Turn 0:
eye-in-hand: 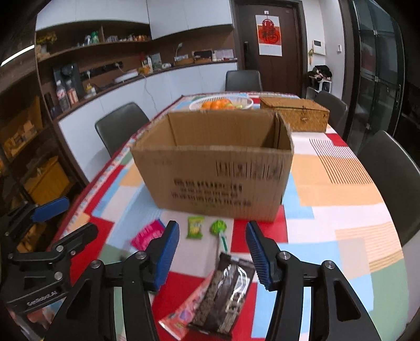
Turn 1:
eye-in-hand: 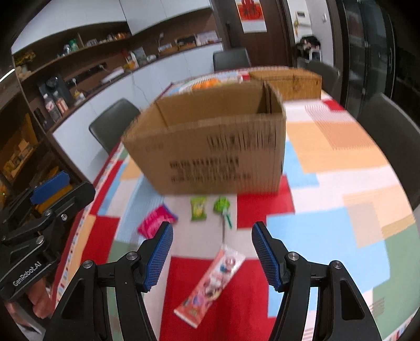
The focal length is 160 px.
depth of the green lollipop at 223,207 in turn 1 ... 25 cm.
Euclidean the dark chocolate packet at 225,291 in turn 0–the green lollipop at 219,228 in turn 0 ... 10 cm.
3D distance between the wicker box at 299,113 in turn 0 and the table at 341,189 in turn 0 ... 30 cm.
